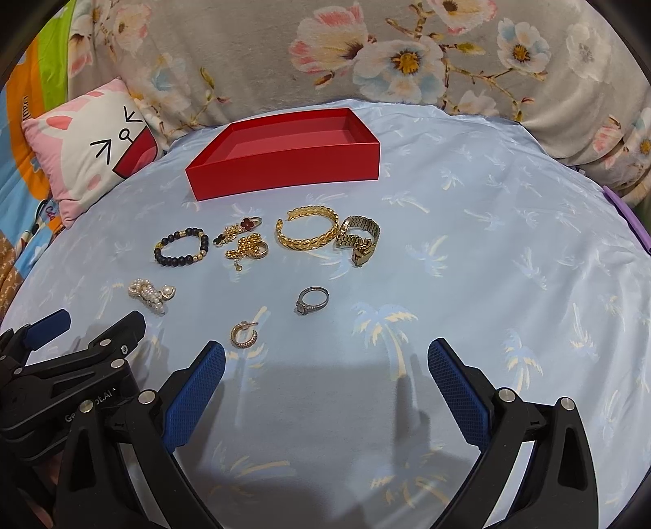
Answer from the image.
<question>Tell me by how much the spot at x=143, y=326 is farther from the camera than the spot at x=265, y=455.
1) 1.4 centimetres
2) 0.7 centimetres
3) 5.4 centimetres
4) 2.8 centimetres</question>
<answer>4</answer>
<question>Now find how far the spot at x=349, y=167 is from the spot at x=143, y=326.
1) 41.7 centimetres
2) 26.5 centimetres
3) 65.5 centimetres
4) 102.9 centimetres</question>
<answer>2</answer>
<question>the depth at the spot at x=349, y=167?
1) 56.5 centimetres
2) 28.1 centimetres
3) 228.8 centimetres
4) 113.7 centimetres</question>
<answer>2</answer>
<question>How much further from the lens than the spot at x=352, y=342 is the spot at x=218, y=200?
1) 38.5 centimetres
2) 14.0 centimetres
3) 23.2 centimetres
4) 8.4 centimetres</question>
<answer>2</answer>
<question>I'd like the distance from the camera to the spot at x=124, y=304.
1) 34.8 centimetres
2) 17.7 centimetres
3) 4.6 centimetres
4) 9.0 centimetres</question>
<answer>2</answer>
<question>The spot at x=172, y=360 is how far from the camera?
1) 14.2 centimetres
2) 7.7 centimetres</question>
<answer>1</answer>
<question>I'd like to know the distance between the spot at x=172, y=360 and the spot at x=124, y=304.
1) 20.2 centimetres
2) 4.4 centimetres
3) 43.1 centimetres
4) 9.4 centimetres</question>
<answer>4</answer>
